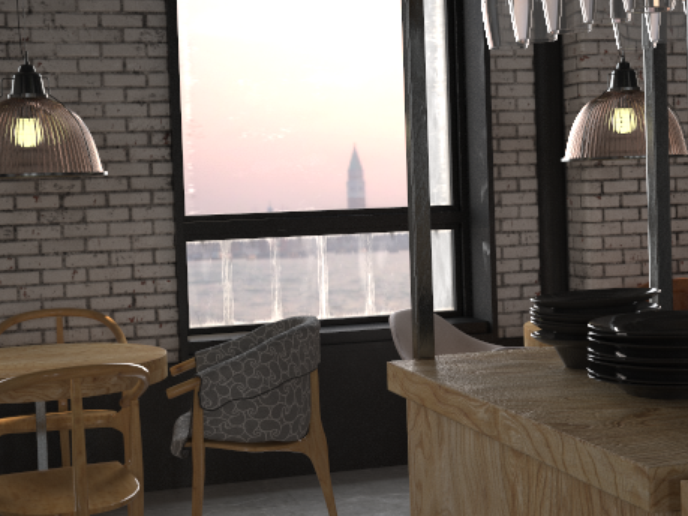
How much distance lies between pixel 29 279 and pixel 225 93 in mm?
1342

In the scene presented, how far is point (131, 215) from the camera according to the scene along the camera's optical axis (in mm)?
6259

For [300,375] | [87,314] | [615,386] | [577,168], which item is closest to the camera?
[615,386]

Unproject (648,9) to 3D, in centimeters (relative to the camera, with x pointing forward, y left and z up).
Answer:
(211, -49, 40)

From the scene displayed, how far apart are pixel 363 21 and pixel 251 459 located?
2.28 metres

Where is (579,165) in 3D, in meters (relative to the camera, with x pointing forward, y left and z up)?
(6.57, -1.18, 0.46)

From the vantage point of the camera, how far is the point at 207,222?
657 centimetres

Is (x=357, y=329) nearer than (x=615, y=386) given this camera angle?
No

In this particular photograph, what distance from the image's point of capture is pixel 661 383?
215 centimetres

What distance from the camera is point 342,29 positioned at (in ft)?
22.3

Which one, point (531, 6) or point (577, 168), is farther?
point (577, 168)

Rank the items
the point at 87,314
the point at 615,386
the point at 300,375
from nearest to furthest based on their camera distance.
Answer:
the point at 615,386 → the point at 300,375 → the point at 87,314

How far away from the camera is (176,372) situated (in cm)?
534

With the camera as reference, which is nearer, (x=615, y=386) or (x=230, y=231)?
(x=615, y=386)

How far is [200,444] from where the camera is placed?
479 centimetres

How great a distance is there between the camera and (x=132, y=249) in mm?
6263

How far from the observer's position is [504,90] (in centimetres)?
672

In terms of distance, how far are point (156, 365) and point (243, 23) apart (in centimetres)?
238

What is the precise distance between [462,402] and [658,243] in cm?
83

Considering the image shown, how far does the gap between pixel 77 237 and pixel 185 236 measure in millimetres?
590

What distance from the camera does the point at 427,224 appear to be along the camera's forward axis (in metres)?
2.82

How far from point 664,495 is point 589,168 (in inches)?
193

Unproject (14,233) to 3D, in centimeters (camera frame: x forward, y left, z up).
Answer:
(612, 150, 11)
